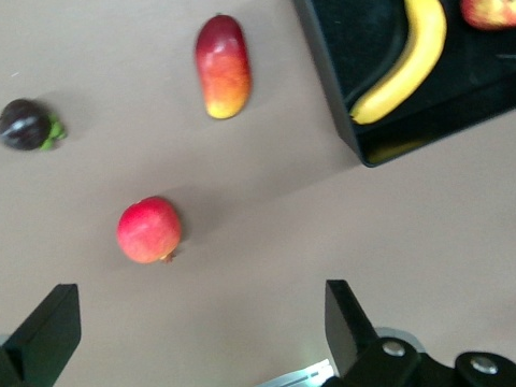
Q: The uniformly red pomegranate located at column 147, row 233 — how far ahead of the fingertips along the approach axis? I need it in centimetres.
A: Looks like 33.0 centimetres.
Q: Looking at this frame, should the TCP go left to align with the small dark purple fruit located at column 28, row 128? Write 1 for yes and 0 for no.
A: 1
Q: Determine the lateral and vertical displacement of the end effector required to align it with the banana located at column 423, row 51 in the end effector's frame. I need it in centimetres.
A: Move the gripper 23.7 centimetres right and 13.1 centimetres up.
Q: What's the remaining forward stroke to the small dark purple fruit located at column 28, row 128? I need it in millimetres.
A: 317 millimetres in the pointing direction.
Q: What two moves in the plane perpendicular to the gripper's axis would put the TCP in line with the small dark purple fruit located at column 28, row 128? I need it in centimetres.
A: It's 22.4 centimetres left and 4.1 centimetres up.
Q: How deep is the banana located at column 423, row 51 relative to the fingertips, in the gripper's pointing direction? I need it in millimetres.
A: Close to 340 millimetres.
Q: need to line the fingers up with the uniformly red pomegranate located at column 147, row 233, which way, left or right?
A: From what I can see, left.
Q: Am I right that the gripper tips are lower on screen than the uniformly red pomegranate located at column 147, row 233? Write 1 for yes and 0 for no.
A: 1.
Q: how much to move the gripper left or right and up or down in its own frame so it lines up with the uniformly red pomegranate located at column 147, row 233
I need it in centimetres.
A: Shift 9.1 centimetres left and 8.7 centimetres down.
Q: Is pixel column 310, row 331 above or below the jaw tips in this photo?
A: In the photo, pixel column 310, row 331 is below the jaw tips.
